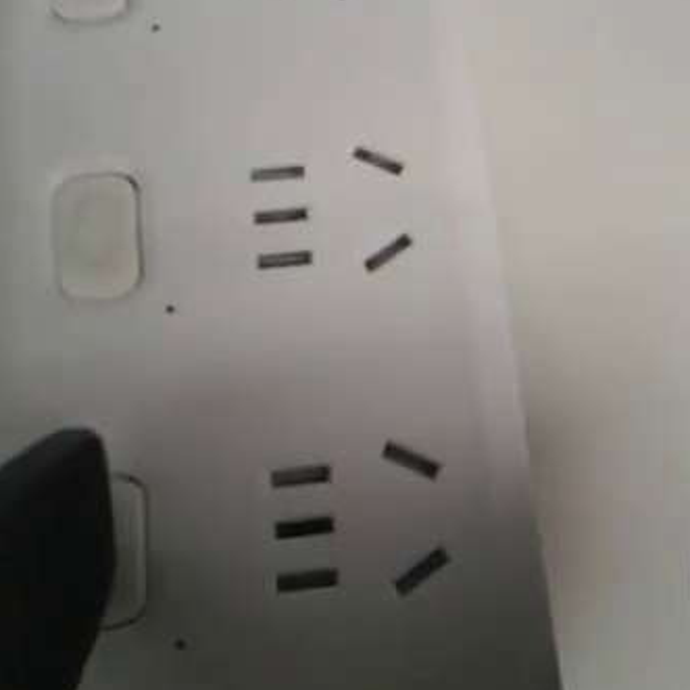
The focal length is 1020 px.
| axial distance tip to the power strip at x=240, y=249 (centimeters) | 3.3 |
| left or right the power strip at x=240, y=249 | left |
